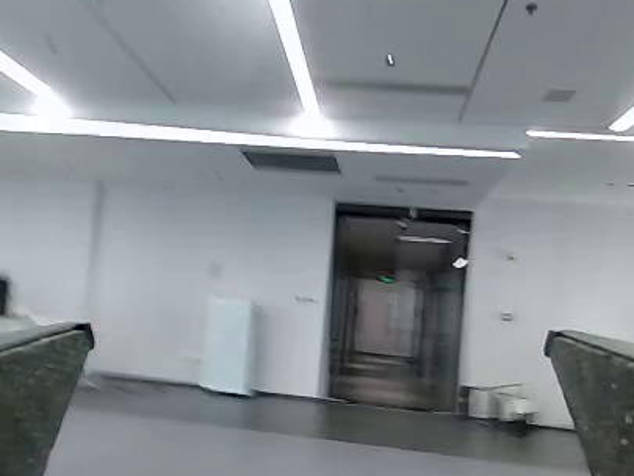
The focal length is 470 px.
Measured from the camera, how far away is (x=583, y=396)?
0.079 metres

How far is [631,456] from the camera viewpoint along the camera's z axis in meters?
0.065

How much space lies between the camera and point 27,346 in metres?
0.073

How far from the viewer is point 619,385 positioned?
0.226 ft

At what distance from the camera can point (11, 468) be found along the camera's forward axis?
66 mm

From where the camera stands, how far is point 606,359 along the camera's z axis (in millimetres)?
73
